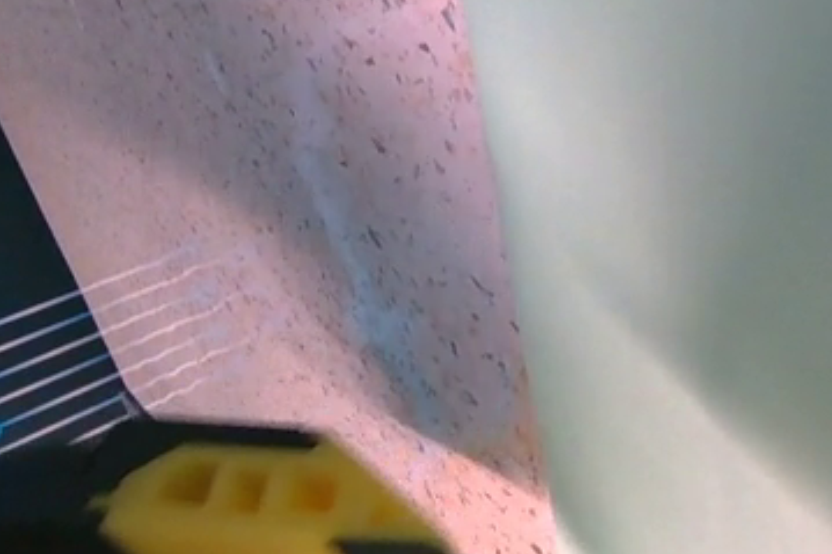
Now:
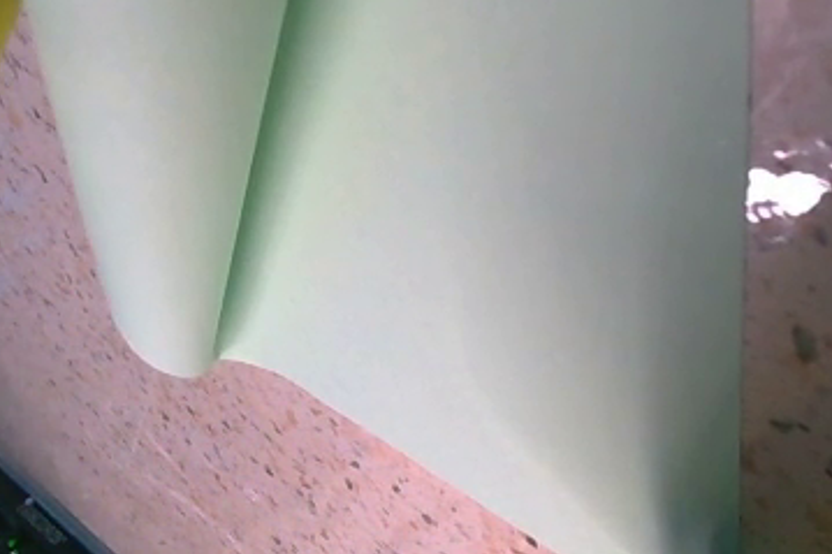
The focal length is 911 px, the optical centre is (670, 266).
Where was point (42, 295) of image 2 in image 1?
hidden
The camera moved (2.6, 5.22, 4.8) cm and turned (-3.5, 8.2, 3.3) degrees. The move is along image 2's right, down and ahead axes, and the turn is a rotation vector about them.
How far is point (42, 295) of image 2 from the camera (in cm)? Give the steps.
Match in image 1: hidden, so can't triangulate
Depth ≈ 21.4 cm
